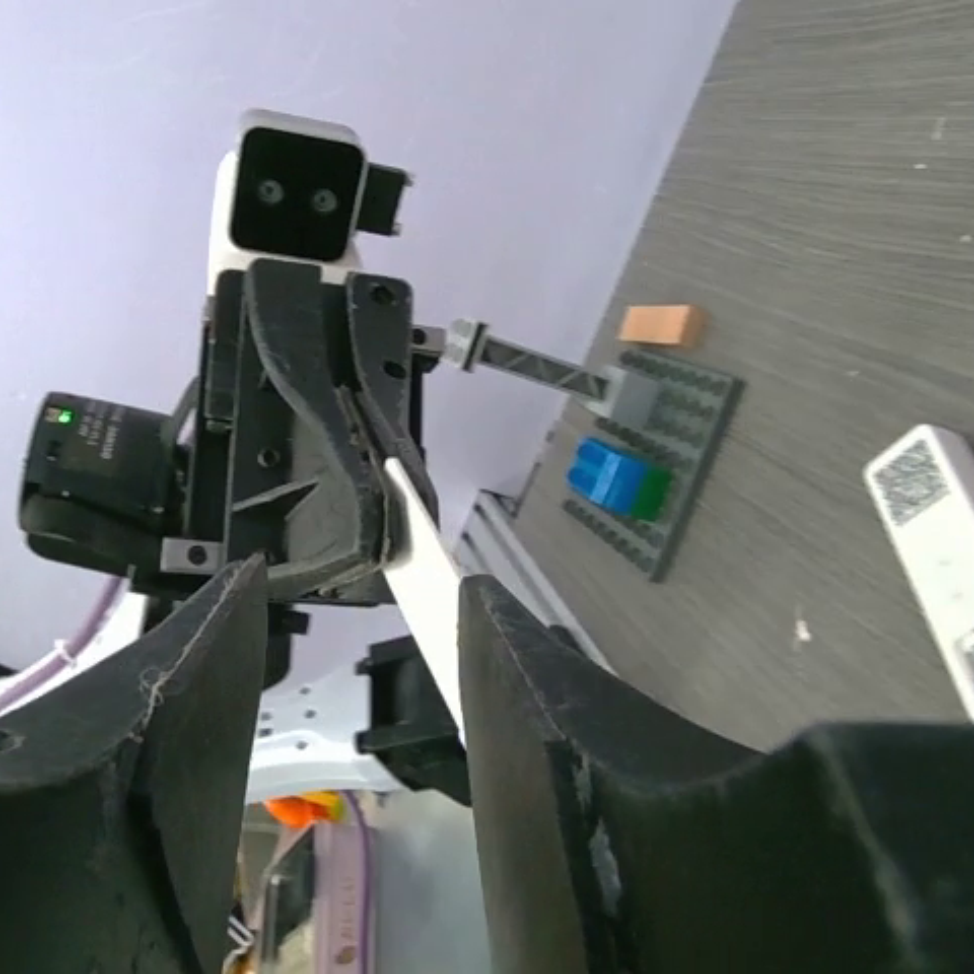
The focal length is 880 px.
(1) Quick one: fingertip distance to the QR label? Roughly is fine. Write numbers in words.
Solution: Two hundred ninety-six millimetres
